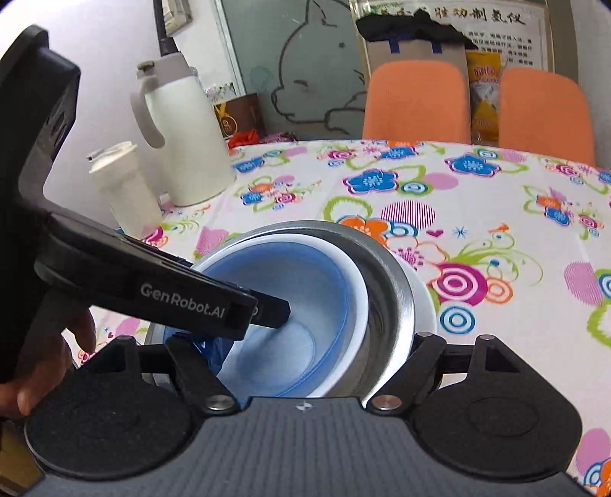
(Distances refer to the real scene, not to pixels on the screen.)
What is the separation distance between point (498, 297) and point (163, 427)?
0.226m

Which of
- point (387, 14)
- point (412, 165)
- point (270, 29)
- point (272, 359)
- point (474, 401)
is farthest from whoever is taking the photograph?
point (270, 29)

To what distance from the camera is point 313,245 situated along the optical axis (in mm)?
143

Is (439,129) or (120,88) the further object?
(439,129)

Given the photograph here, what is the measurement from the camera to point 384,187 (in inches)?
13.83

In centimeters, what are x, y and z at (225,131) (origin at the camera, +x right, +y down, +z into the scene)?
(-48.8, -71.2, 156.2)

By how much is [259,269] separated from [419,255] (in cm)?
15.0

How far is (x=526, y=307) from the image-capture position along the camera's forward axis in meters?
0.167

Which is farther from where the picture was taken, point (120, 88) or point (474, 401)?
point (120, 88)

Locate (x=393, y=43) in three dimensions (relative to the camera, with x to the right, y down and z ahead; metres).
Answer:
(0.344, -0.817, 0.873)

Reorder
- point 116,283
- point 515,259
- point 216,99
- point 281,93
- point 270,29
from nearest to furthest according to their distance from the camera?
point 116,283, point 515,259, point 270,29, point 281,93, point 216,99

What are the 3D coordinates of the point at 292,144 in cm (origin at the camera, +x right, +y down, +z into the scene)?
(-3.0, -22.7, 58.6)

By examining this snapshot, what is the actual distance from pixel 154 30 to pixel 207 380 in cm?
81.3

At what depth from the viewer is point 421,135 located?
78.3 cm

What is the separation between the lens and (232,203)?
0.406 meters

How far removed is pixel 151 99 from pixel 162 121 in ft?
0.133

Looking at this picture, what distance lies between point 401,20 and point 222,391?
1286mm

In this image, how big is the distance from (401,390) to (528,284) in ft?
0.657

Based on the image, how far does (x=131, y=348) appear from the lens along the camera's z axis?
7.5 cm

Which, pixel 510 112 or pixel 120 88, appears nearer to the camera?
pixel 120 88

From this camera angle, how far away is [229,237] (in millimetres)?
330

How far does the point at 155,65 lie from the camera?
314 millimetres

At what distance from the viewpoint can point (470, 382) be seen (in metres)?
0.057
